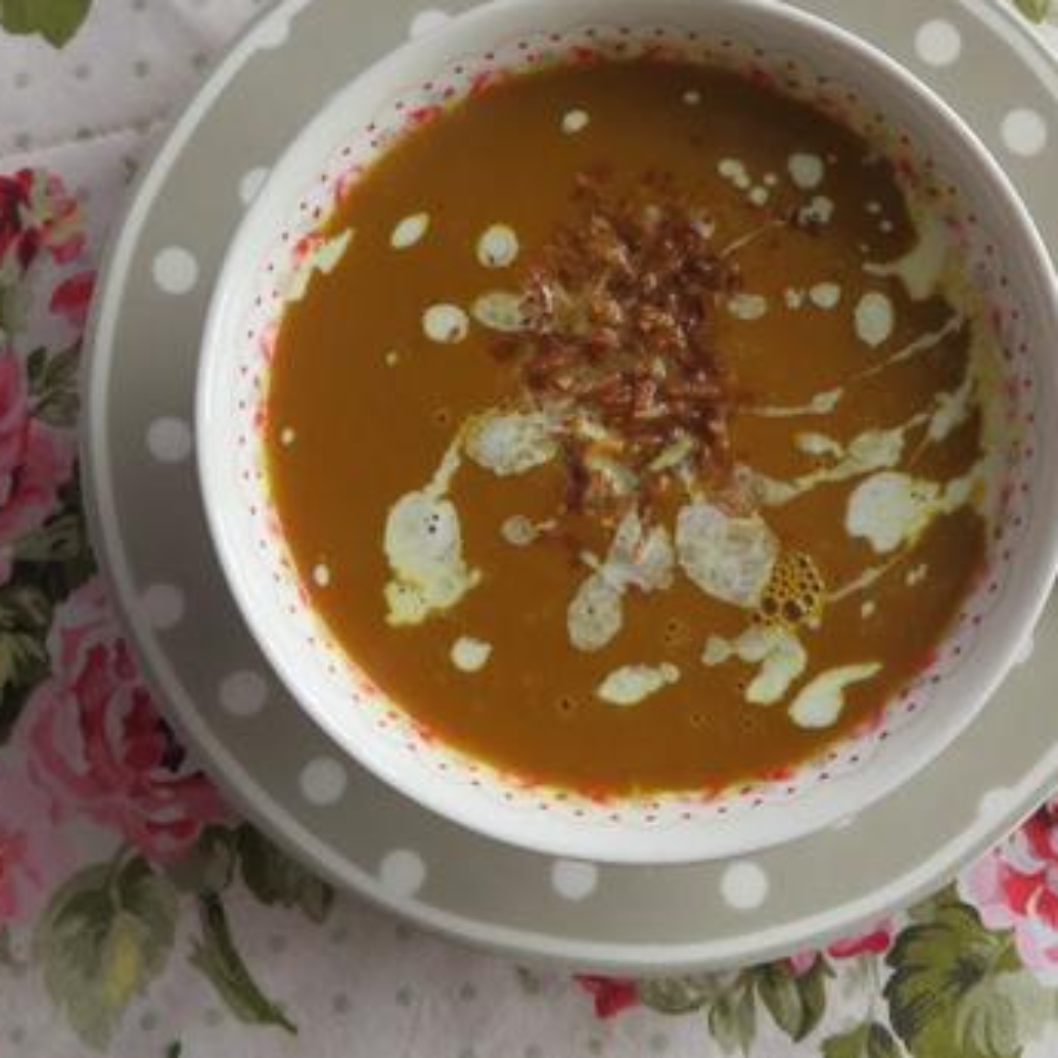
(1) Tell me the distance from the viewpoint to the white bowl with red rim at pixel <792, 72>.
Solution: Around 18.3 inches.
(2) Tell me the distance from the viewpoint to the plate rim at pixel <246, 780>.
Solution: Around 18.5 inches.
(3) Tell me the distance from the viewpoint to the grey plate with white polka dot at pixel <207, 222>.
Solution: Around 18.6 inches.
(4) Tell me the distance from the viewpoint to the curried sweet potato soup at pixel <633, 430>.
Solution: Around 18.5 inches.
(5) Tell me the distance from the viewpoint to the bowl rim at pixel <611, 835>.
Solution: Around 17.7 inches.
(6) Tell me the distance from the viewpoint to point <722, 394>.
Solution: Around 18.4 inches.
